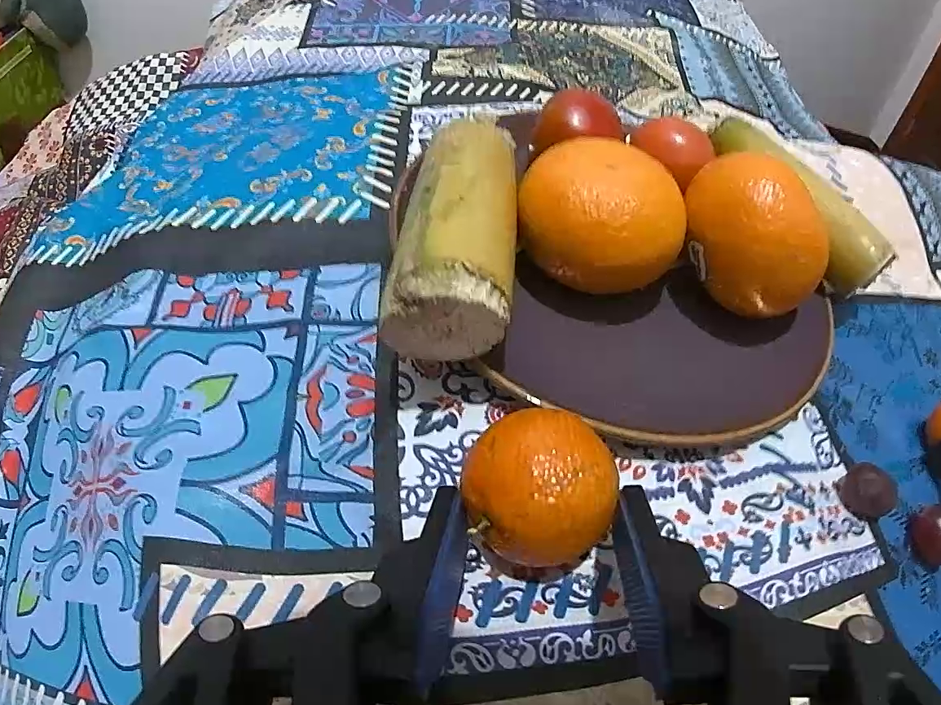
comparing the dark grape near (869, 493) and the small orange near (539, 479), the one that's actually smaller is the dark grape.
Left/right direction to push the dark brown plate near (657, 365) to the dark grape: right.
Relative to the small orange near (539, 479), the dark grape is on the right in the image.
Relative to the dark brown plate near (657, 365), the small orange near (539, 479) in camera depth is closer.
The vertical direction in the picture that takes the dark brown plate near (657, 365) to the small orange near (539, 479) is down.
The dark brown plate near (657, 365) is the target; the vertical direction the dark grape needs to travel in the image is up.
